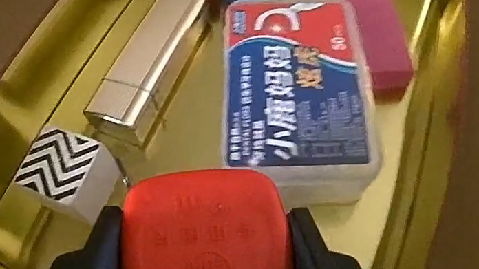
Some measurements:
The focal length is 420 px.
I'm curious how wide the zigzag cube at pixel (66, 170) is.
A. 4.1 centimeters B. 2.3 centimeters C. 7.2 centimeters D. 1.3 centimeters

A. 4.1 centimeters

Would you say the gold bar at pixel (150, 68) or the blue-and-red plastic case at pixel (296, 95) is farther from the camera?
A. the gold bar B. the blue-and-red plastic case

A. the gold bar

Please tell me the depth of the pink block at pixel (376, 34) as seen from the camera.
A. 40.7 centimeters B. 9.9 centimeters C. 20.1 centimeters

C. 20.1 centimeters

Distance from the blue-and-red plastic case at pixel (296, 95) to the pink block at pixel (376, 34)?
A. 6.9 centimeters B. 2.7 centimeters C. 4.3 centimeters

A. 6.9 centimeters

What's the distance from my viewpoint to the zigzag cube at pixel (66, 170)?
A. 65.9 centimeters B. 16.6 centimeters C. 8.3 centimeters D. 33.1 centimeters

B. 16.6 centimeters

